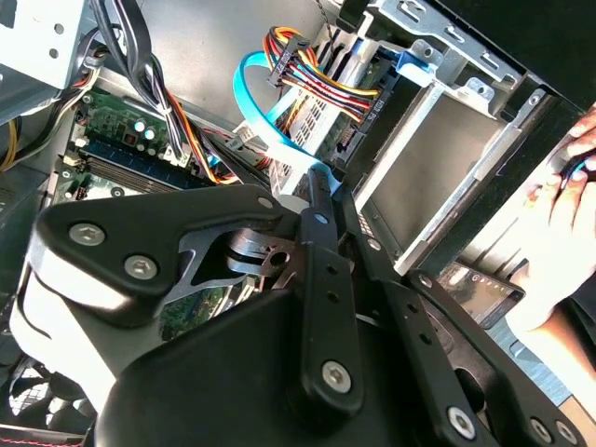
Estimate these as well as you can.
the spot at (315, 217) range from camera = 123 mm
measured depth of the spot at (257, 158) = 285 mm
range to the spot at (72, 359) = 70 mm
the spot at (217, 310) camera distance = 329 mm
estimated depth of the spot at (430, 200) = 251 mm
